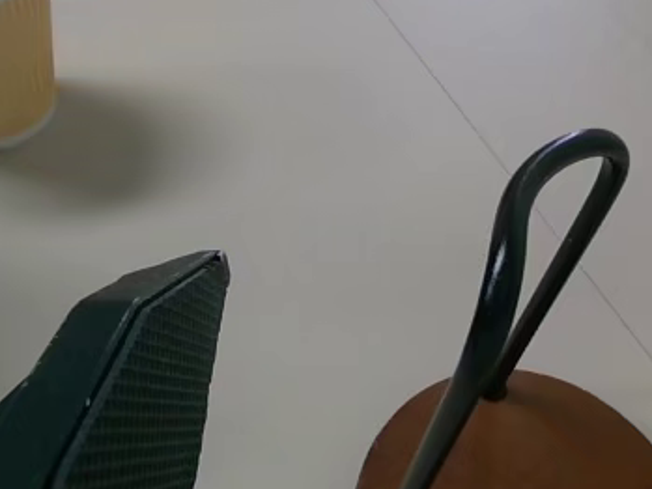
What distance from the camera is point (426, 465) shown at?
0.530 ft

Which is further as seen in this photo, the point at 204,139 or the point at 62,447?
the point at 204,139

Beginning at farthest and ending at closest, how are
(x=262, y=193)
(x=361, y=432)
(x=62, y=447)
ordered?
1. (x=262, y=193)
2. (x=361, y=432)
3. (x=62, y=447)

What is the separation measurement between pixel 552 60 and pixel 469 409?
0.309 meters

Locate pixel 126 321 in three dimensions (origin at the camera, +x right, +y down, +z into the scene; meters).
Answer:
(-0.020, 0.008, 0.077)

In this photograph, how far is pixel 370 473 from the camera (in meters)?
0.220

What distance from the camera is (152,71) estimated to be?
0.343m

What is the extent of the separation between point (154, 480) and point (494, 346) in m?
0.064

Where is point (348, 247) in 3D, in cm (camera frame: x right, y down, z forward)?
(0.9, 0.1, 28.9)

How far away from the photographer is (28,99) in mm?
293

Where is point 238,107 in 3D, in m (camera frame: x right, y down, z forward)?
(-0.039, -0.062, 0.334)

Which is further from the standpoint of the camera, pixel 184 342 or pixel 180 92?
pixel 180 92

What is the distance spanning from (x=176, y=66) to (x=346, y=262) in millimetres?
134

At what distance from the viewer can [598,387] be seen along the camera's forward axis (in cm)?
26.1

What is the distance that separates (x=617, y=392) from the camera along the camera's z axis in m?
0.261

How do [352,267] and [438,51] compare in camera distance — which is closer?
[352,267]

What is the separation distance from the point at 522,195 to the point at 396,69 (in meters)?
0.258

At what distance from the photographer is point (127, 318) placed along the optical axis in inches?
3.05

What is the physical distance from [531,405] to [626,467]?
3.5 cm

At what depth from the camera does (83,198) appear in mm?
291

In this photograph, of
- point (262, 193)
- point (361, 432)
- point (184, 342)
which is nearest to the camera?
point (184, 342)

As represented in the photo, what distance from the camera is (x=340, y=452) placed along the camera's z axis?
234mm

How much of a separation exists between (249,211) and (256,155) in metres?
0.032
